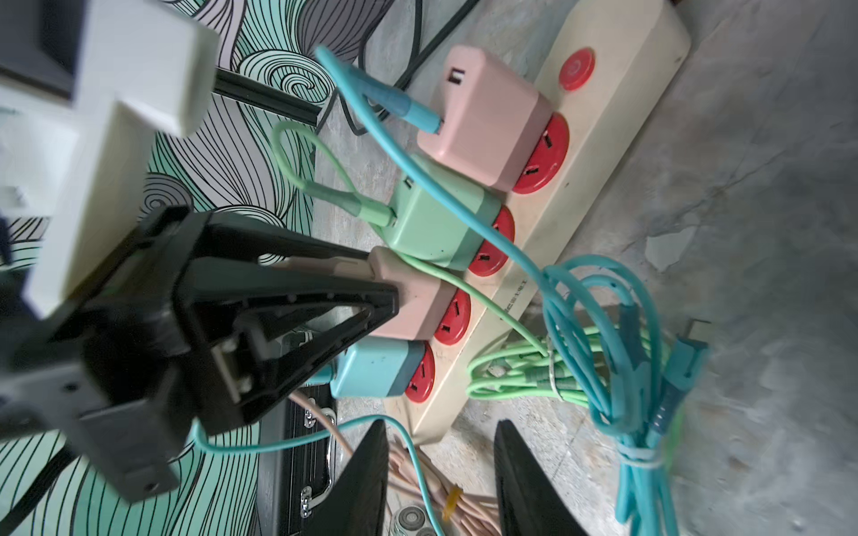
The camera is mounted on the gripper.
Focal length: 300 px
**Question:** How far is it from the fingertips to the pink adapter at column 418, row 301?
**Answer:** 8 centimeters from the fingertips.

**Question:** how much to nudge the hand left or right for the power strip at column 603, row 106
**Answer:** Best guess: 7 centimeters to the right.

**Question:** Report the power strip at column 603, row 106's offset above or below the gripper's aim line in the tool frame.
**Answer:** Moving 9 centimeters up aligns it.

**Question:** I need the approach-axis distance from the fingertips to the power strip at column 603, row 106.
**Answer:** About 7 centimeters along the axis.

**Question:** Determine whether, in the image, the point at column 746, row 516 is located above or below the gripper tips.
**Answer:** The point at column 746, row 516 appears below the gripper tips in the image.

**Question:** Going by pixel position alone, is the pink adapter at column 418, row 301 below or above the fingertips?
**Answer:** In the image, the pink adapter at column 418, row 301 is above the fingertips.

